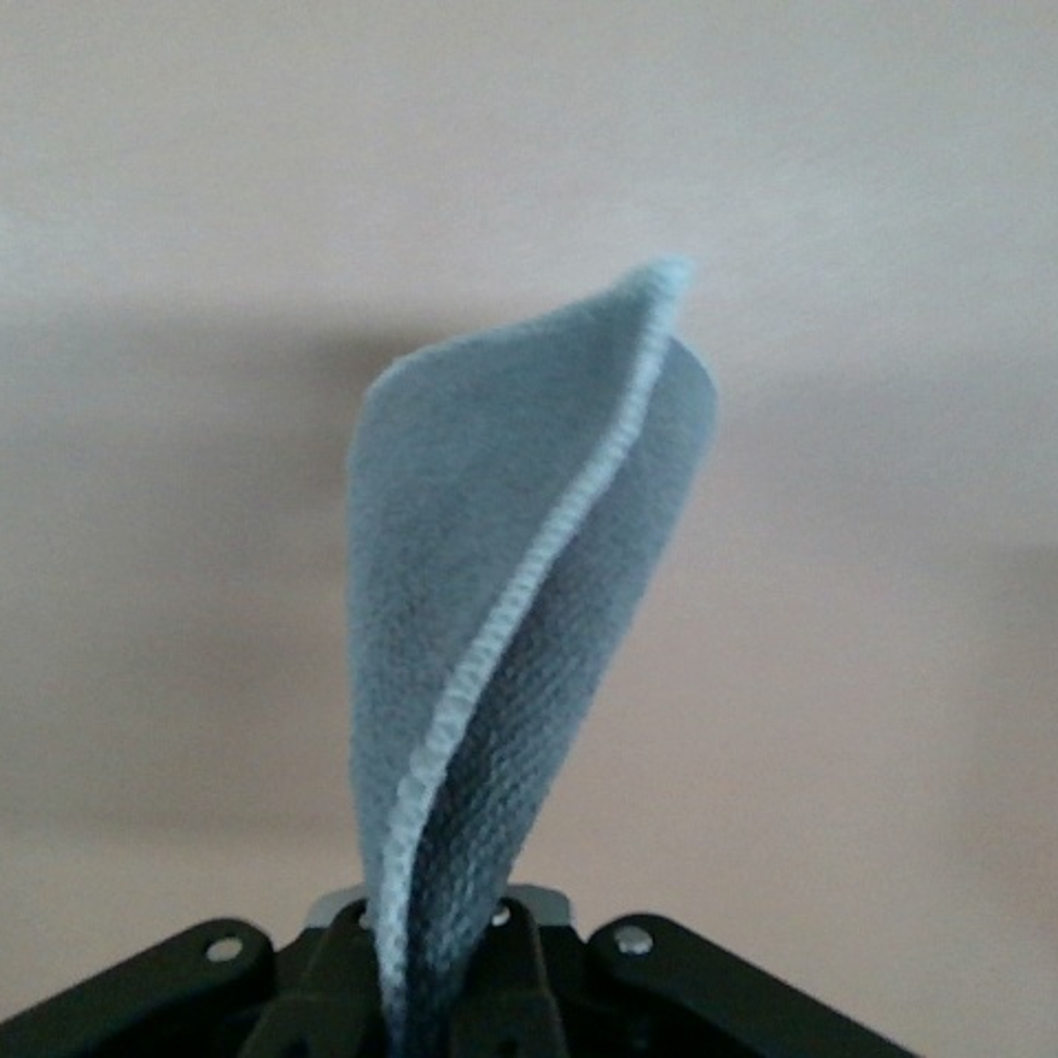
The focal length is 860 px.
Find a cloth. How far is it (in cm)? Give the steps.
Pixel: (523, 457)
Edge pixels: (350, 575), (595, 685)
Size in pixels = √((595 − 350)² + (685 − 575)²) = 269 px
Actual size ≈ 4.1 cm
Distance = focal length × actual size / size in pixels = 860 × 4.1 / 269 = 13.1 cm
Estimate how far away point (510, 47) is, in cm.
37.6
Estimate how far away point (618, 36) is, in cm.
37.3
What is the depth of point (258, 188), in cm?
39.5
